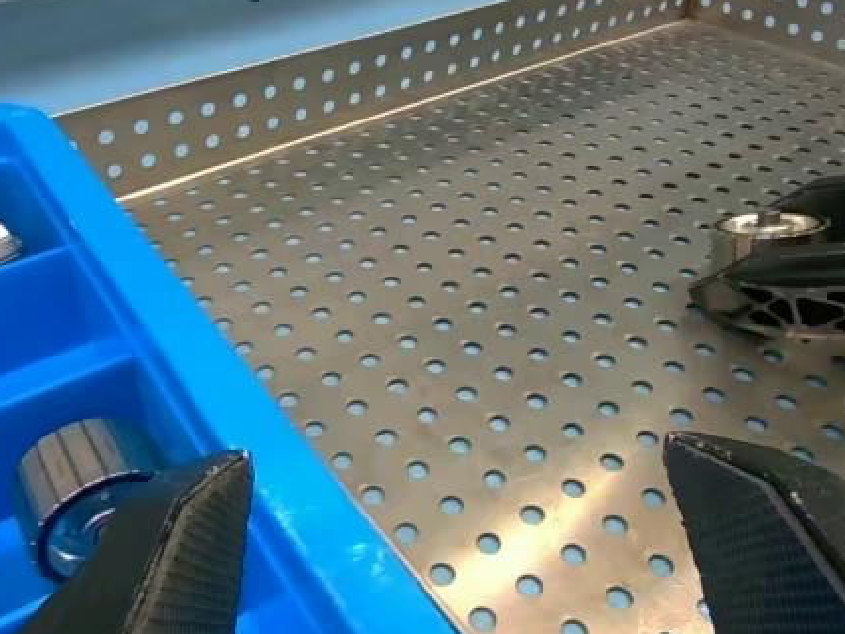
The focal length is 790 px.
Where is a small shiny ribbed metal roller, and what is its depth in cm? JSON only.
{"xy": [79, 473], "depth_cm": 17.5}
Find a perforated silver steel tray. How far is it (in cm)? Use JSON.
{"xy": [439, 222], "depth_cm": 32.2}
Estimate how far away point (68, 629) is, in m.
0.067
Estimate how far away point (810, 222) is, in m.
0.258
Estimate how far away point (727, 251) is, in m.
0.273
